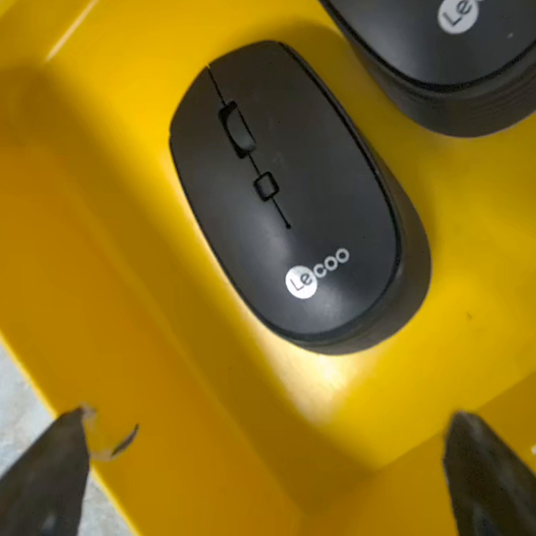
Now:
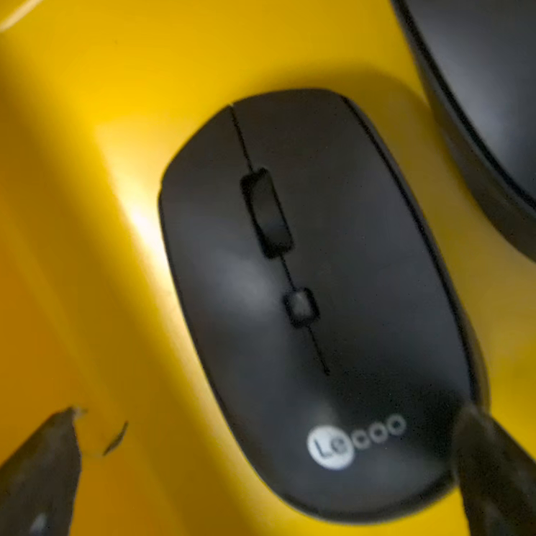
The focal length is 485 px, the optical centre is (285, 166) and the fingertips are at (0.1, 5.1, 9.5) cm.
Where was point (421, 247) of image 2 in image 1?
[339, 125]
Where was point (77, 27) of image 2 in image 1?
[102, 43]
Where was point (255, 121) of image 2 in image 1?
[223, 71]
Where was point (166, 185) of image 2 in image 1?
[173, 131]
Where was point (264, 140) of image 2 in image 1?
[230, 82]
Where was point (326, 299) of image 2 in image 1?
[282, 177]
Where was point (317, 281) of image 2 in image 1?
[274, 166]
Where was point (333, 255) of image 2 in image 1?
[283, 146]
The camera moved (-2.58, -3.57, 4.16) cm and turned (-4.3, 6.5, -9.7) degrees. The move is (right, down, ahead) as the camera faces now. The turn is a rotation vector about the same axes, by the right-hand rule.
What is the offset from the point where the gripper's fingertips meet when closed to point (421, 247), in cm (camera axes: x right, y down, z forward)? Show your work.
Same point in image 1: (339, 125)
Lens distortion: small
With the camera's turn undone = (339, 125) rotated by (4.3, -6.5, 9.7) degrees = (293, 94)
Disparity in y = 94 − 247 = -153 px
Pixels from centre = 94 − 166 = -72 px
Depth = (focal length × move down − pixels from centre × move ahead) ÷ disparity = (485 × (-3.57) − (-72) × 4.16) ÷ (-153) = (-1731.45 − (-299.52)) ÷ (-153) = -1431.93 ÷ (-153) = 9.4 cm
Right of the camera = (x − centre x) × depth ÷ focal length = (421 − 285) × 9.4 ÷ 485 = 2.6 cm
Down from the camera = (y − centre y) × depth ÷ focal length = (247 − 166) × 9.4 ÷ 485 = 1.6 cm
Offset = (right, down, depth) − fingertips = (2.6, 1.6, 9.4) − (0.1, 5.1, 9.5) = (2.5, -3.5, -0.1) cm
Between the fingers? no
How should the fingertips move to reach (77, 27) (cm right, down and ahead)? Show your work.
Same point in image 1: (102, 43)
Lens distortion: small
With the camera's turn undone = (102, 43) rotated by (4.3, -6.5, 9.7) degrees = (60, -40)
Disparity in y = -40 − 27 = -67 px
Pixels from centre = -40 − 166 = -206 px
Depth = (focal length × move down − pixels from centre × move ahead) ÷ disparity = (485 × (-3.57) − (-206) × 4.16) ÷ (-67) = (-1731.45 − (-856.96)) ÷ (-67) = -874.49 ÷ (-67) = 13.1 cm
Right of the camera ≈ -5.6 cm
Down from the camera ≈ -3.5 cm
Offset = (right, down, depth) − fingertips = (-5.6, -3.5, 13.1) − (0.1, 5.1, 9.5) = (-5.7, -8.6, 3.6) cm
Between the fingers? no
